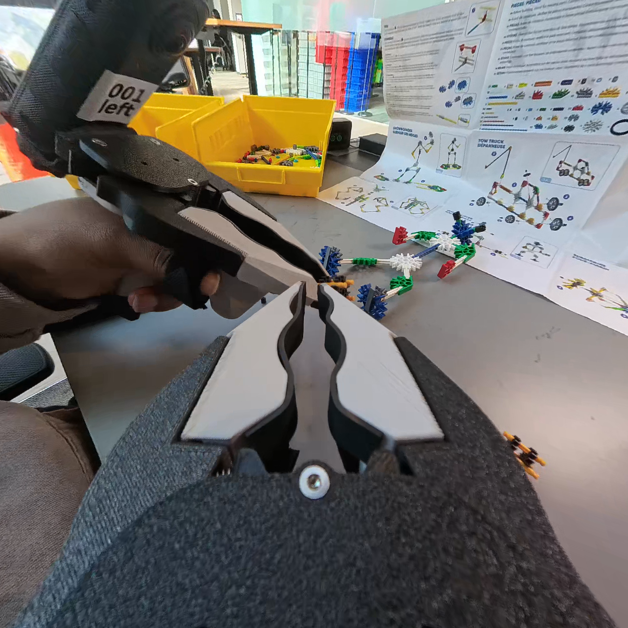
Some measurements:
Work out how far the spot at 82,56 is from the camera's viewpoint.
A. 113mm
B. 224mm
A.
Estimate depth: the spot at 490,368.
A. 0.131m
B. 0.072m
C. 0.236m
C.
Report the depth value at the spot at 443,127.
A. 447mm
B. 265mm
A.
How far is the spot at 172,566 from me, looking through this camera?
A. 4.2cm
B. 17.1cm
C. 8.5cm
A.
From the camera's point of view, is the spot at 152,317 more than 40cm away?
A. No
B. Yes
A.
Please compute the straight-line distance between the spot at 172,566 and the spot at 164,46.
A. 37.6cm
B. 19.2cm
B.
